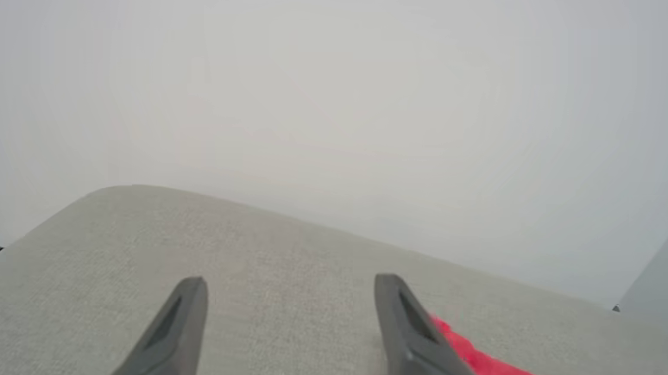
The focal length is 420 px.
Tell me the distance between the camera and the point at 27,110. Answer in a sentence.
The camera is 28.1 inches from the point at 27,110.
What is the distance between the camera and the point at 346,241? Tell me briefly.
Looks like 19.9 inches.
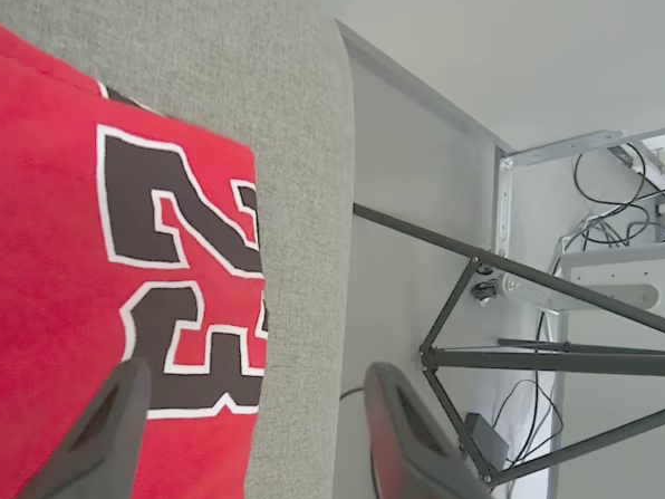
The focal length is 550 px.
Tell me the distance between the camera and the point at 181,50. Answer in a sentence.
The camera is 9.1 inches from the point at 181,50.
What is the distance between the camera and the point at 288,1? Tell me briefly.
Looks like 11.9 inches.
